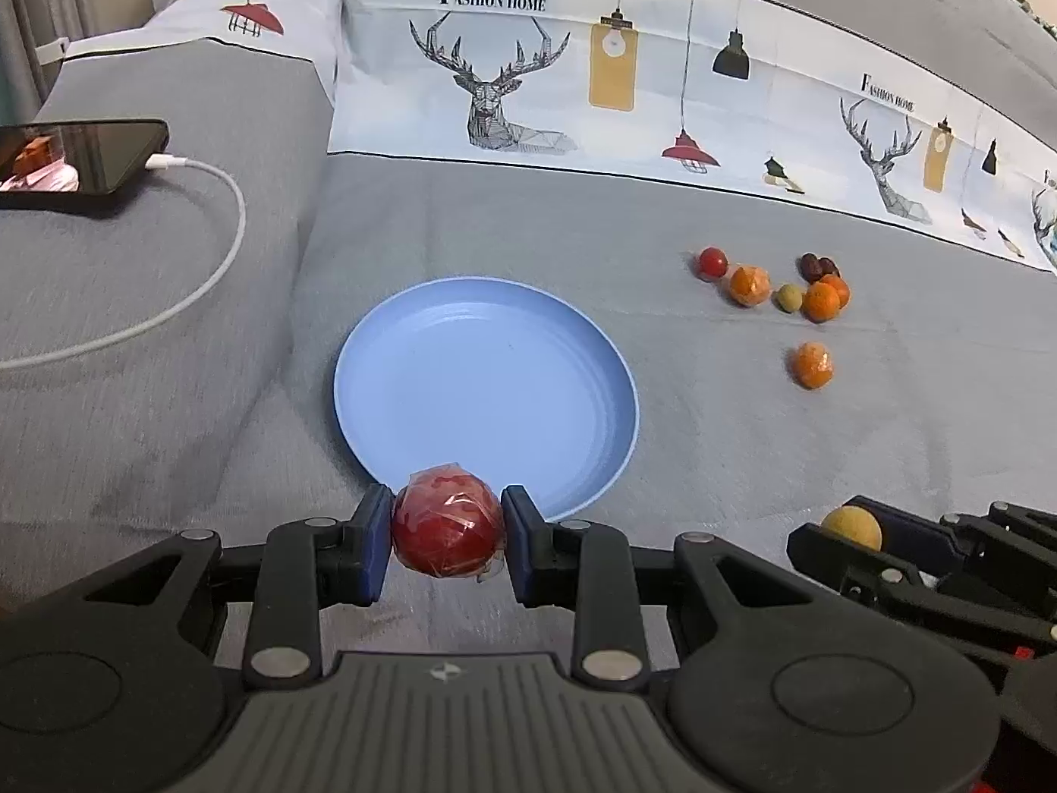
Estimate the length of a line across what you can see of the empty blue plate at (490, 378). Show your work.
Physical size ≈ 20.4 cm
Edge pixels: (337, 363), (638, 419)
Apparent size = sqrt((638 - 337)^2 + (419 - 363)^2) = 306 px
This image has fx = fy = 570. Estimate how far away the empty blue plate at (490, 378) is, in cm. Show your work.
Depth = focal length * physical size / apparent size = 570 * 20.4 / 306 = 38.0 cm
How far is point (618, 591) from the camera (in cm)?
7.8
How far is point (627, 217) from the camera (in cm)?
54.3
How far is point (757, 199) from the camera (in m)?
0.59
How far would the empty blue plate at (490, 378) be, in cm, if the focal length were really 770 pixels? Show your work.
Depth = focal length * physical size / apparent size = 770 * 20.4 / 306 = 51.3 cm
